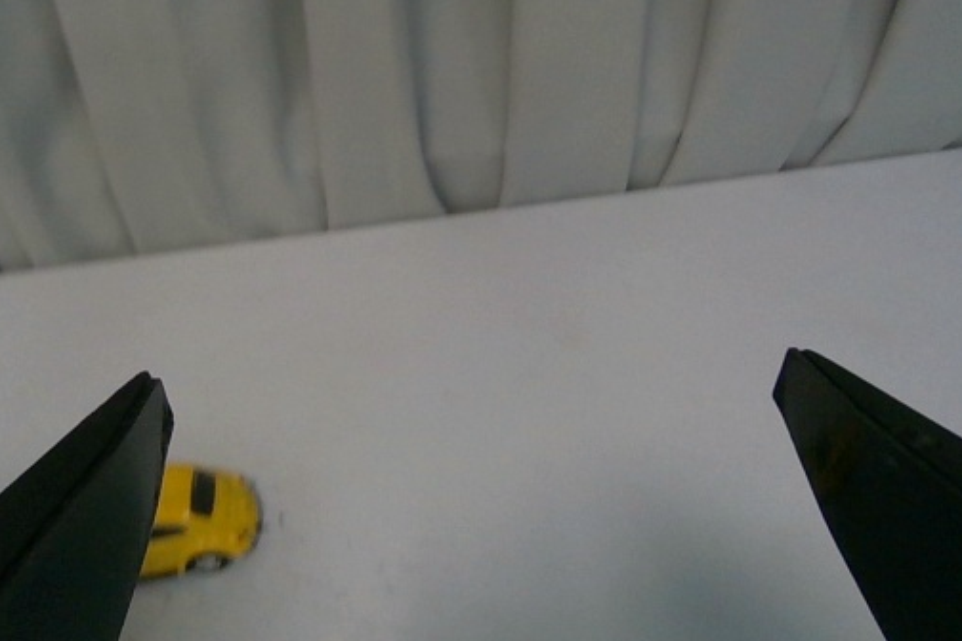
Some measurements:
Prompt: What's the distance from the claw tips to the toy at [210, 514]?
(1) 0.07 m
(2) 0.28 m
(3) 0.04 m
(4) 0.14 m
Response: 2

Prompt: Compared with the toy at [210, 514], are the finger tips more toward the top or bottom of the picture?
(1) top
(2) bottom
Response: 1

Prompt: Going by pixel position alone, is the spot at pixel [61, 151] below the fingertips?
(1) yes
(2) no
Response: 2

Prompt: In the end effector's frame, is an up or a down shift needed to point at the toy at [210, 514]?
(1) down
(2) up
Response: 1

